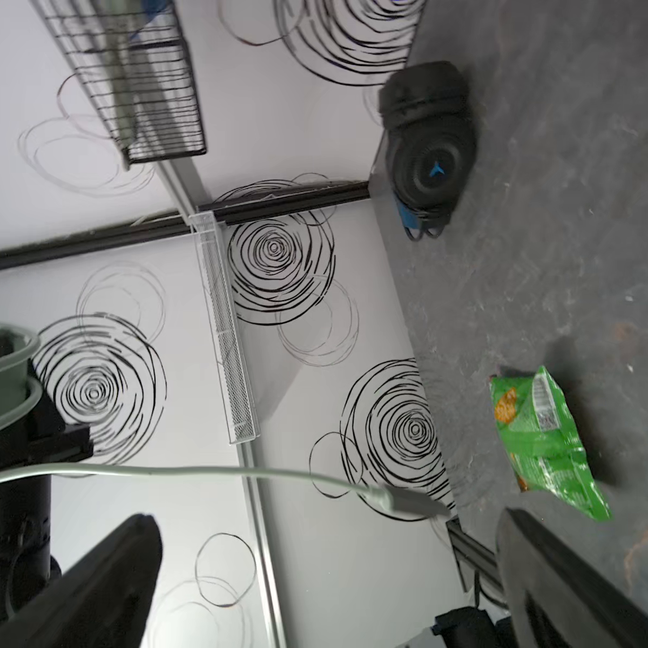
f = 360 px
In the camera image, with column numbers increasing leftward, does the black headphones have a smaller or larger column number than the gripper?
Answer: Smaller
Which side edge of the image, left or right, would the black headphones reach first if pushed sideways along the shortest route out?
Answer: Right
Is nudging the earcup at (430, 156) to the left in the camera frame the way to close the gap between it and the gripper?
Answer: Yes
